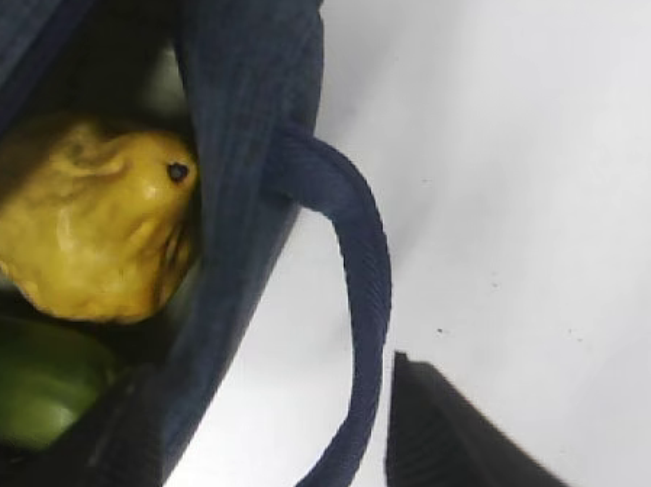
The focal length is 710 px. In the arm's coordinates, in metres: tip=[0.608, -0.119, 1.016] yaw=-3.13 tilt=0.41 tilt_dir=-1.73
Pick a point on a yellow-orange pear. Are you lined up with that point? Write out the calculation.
Yellow-orange pear: at (86, 221)
Where the gripper would land: (233, 308)
Gap right in the image ~ -0.048 m
Gap up in the image ~ 0.037 m
Image right, in the arm's axes = (cos(yaw), sin(yaw)) = (cos(-3.13), sin(-3.13)) = (-1.000, -0.012)
Image up, in the arm's axes = (-sin(yaw), cos(yaw)) = (0.012, -1.000)
Move = gap right * image right + gap up * image up = -0.048 * (-1.000, -0.012) + 0.037 * (0.012, -1.000) = (0.048, -0.036) m
Goal = tip + move = (0.608, -0.119) + (0.048, -0.036) = (0.656, -0.155) m
Distance to move = sqrt(0.048**2 + (-0.036)**2) = 0.060 m
Lined up (within 0.02 m)? 0.060 >= 0.02, so no
